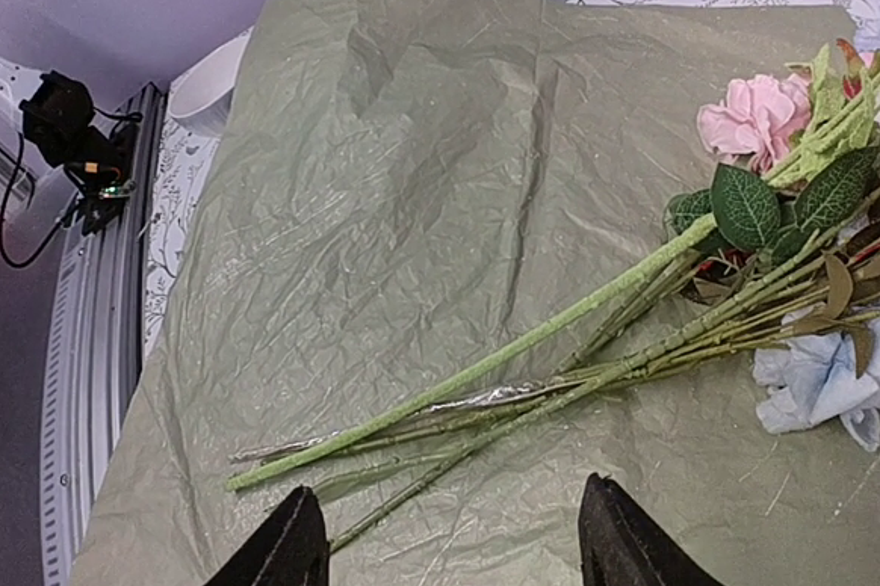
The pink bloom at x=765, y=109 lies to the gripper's right.
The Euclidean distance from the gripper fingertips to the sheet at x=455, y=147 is 10 in.
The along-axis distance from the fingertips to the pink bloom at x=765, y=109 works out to 6 in.
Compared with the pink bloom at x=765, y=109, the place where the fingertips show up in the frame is lower.
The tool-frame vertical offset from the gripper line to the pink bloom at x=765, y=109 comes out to 2 in up.
